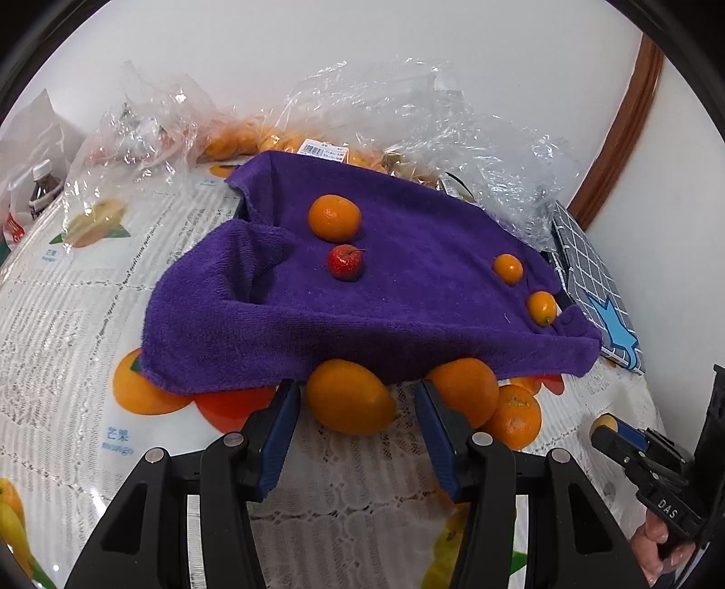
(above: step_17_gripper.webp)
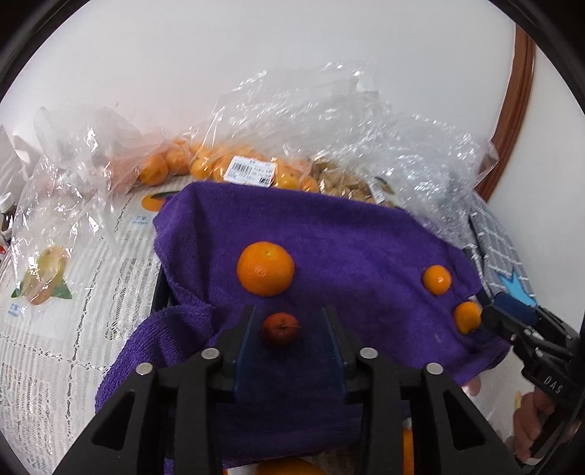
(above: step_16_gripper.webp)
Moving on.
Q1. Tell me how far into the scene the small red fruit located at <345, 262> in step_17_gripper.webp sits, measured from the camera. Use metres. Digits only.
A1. 0.175

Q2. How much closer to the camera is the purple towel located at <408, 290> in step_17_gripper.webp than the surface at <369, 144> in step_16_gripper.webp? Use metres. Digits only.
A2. 0.081

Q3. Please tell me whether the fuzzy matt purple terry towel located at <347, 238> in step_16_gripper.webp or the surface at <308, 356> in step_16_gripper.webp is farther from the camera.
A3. fuzzy matt purple terry towel located at <347, 238> in step_16_gripper.webp

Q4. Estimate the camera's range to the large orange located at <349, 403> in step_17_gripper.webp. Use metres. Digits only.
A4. 0.109

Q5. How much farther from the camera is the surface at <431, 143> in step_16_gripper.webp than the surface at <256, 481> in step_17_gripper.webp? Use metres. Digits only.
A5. 0.173

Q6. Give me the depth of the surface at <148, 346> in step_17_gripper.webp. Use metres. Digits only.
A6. 0.102

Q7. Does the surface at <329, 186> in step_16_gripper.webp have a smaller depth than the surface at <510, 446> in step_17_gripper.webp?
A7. No.

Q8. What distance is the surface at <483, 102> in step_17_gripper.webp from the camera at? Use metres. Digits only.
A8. 0.351

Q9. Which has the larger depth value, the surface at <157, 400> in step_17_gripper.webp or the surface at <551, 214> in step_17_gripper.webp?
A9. surface at <551, 214> in step_17_gripper.webp

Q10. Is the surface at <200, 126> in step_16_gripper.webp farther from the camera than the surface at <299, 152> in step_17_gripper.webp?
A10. No.

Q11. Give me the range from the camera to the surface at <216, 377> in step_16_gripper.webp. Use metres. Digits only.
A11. 0.068

